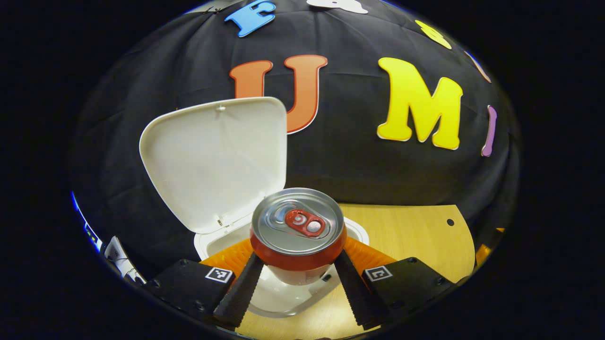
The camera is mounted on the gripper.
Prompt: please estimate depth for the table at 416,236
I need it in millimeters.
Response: 402

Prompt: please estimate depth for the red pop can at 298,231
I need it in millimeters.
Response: 81

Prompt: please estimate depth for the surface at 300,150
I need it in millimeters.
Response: 463

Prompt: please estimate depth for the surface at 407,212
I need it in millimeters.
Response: 517

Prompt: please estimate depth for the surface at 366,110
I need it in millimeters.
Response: 355

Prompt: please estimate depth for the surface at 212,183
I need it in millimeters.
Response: 171

